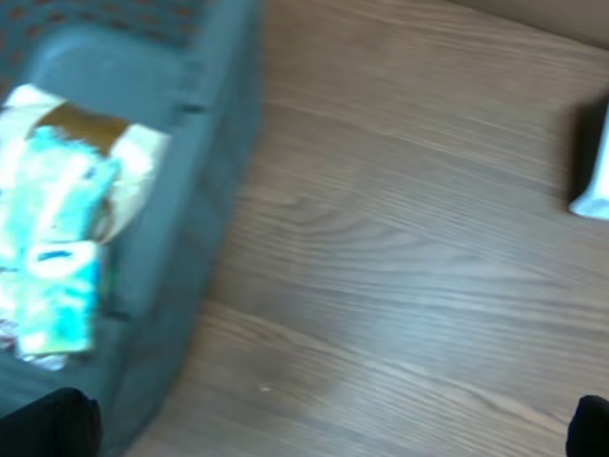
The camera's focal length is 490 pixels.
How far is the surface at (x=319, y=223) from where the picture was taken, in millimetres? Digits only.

479

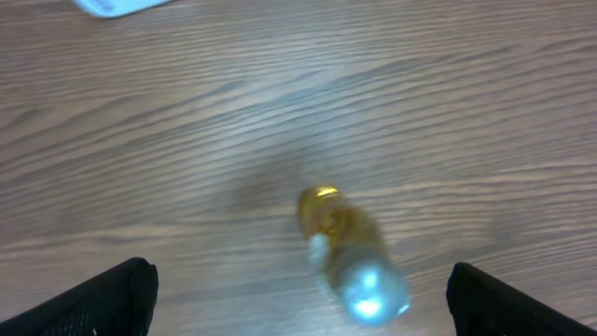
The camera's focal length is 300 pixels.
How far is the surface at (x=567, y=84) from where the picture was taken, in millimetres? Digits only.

299

